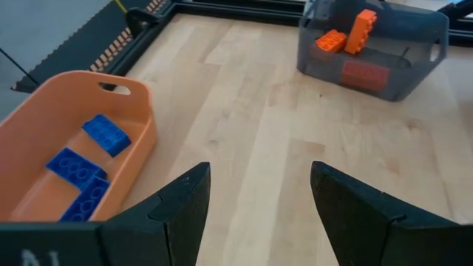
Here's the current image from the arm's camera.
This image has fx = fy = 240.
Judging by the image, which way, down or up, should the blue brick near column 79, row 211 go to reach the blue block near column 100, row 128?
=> up
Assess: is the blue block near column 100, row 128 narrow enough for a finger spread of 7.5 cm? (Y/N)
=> Y.
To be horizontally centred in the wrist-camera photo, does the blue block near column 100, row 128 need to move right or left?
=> right
